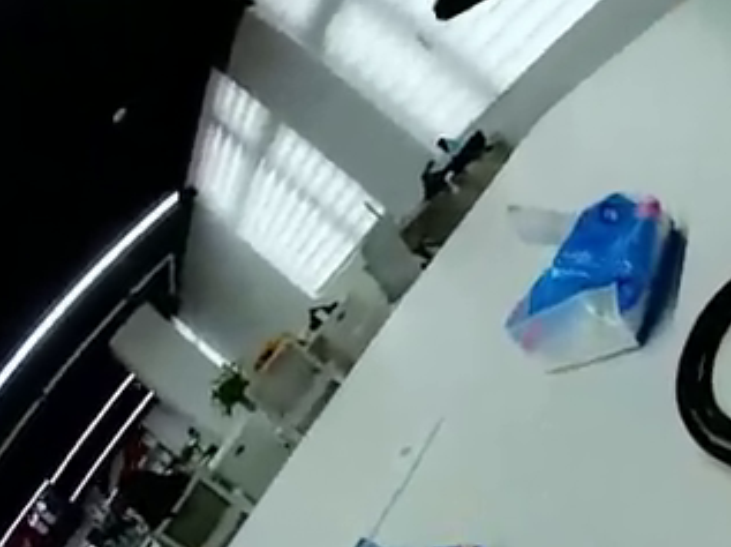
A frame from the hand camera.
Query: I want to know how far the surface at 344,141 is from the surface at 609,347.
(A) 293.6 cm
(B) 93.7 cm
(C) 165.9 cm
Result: A
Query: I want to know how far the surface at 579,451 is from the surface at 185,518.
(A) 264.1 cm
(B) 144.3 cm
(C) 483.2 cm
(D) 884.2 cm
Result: A
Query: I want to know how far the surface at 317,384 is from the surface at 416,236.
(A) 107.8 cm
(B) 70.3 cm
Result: A
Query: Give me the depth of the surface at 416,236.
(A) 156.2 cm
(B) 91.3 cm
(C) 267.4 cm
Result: C
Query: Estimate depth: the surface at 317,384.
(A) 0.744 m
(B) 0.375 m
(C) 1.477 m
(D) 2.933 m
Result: D
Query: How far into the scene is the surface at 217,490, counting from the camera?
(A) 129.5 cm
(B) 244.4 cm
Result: B
